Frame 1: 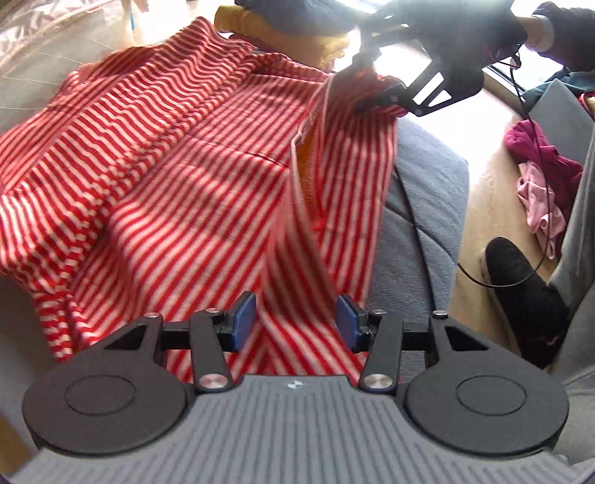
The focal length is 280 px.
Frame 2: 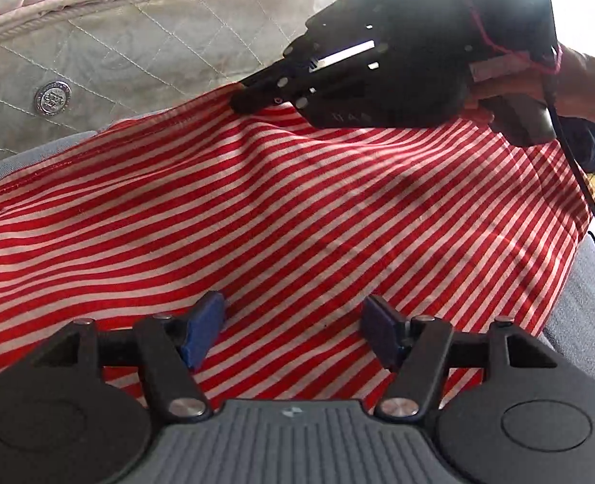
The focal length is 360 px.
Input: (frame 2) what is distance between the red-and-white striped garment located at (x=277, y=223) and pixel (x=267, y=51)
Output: About 0.391 metres apart.
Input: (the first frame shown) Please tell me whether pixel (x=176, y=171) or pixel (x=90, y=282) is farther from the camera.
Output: Pixel (x=176, y=171), it's more distant.
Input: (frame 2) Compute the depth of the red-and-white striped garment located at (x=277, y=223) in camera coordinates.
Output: That's 0.188 metres.
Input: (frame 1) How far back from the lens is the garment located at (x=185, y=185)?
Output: 0.214 metres.
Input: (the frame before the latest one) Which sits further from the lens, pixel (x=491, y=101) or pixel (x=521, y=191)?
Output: Pixel (x=491, y=101) is farther.
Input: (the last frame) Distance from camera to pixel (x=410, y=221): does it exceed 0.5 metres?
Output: No.
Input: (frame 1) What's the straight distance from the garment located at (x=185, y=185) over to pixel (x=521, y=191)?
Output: Approximately 0.706 metres.
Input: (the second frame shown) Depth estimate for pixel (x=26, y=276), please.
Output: 0.139 metres, roughly.
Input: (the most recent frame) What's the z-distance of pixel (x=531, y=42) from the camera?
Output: It's 0.119 metres away.
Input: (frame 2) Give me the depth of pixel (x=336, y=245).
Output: Around 0.182 metres.
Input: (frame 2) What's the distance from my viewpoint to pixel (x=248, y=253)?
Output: 0.178 metres, roughly.
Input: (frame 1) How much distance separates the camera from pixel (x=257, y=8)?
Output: Maybe 0.362 metres.
